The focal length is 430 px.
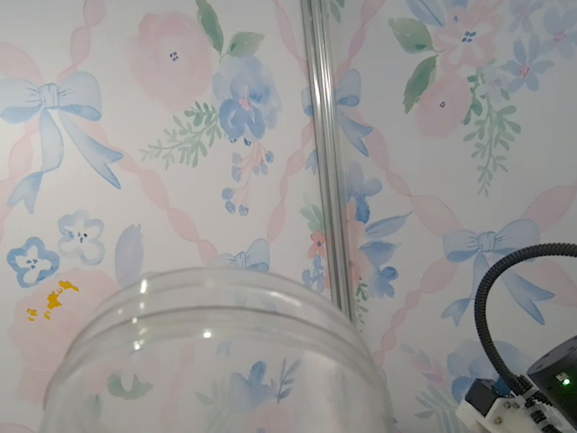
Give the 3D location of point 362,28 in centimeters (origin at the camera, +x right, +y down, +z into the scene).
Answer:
(12.3, -30.5, 85.6)

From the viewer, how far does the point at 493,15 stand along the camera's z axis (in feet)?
2.345

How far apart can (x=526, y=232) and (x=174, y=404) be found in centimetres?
71.6

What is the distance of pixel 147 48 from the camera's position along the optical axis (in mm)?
671

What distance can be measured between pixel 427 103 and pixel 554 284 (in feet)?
1.074

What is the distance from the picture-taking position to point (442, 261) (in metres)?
0.792

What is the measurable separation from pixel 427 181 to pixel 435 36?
0.686 feet

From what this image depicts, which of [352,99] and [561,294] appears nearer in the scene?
[561,294]

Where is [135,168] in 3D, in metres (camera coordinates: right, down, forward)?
(-0.232, -0.066, 0.638)

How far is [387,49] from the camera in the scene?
82.6 centimetres

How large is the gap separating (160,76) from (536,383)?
0.605m

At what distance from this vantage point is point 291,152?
2.808ft

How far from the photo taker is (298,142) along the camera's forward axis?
870 millimetres

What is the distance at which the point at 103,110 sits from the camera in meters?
0.613

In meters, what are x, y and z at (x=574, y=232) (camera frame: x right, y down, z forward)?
(0.389, 0.028, 0.664)

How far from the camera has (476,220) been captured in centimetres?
75.0

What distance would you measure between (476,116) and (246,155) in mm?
363

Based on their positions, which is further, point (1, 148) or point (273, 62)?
point (273, 62)

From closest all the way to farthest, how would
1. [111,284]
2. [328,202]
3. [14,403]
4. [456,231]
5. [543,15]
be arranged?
[14,403]
[111,284]
[543,15]
[456,231]
[328,202]

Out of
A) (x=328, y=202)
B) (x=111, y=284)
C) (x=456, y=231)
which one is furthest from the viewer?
(x=328, y=202)

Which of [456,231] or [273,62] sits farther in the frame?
[273,62]

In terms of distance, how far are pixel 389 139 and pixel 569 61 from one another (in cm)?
26.4

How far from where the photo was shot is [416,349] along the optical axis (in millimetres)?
844
